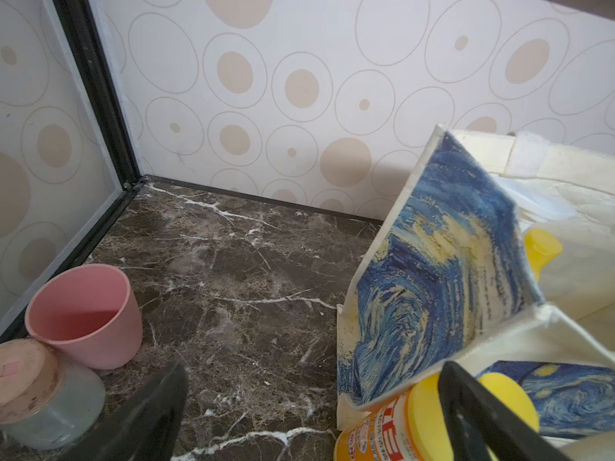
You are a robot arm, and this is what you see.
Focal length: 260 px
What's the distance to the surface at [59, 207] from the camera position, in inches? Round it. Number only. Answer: 16
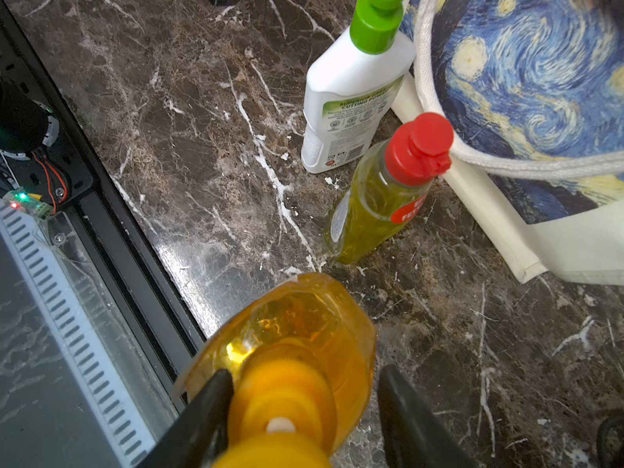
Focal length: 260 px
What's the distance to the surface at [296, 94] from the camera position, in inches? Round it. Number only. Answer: 14
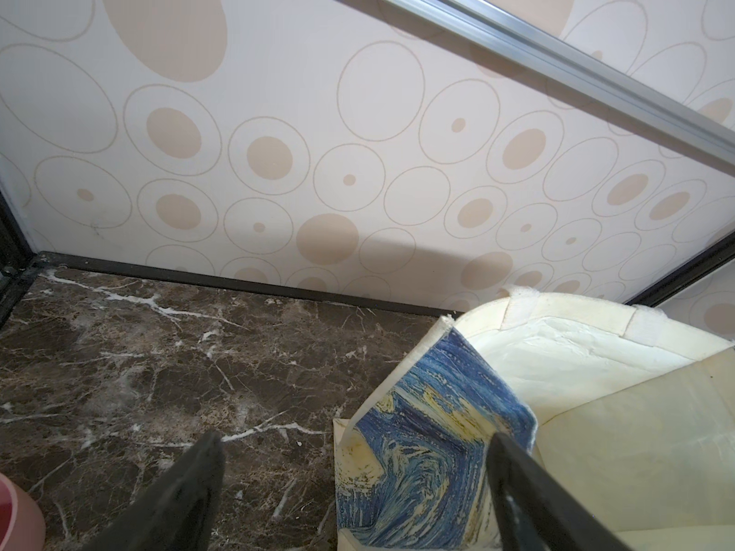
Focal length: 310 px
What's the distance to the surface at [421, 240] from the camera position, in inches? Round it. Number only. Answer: 22
